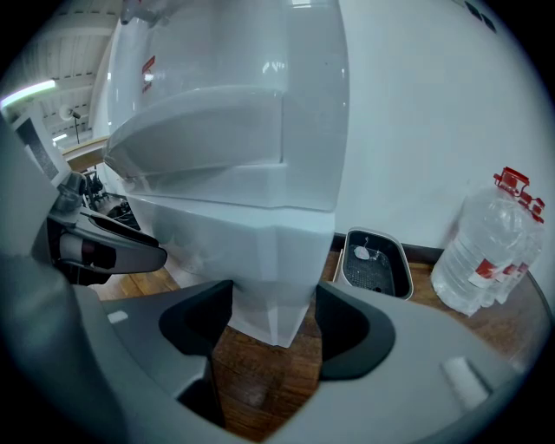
How far is the surface at x=343, y=233 from me, looking through this camera? Answer: around 49.2 cm
Give the depth of the surface at x=215, y=179 relative to the camera. Answer: around 6.7 cm
Are the camera and the surface at x=260, y=263 separated by more than 9.5 cm? Answer: no
Distance of the surface at x=171, y=171 from camera < 17 cm? Answer: yes
Is it more than 3 cm from the camera to the surface at x=179, y=163? Answer: yes
From the surface at x=343, y=233, how far is the surface at x=179, y=163? Answer: around 54.8 cm
Find the distance between the surface at x=277, y=294 and the camera. Answer: around 8.2 cm
Let me know the depth of the surface at x=163, y=202. Answer: around 9.0 cm
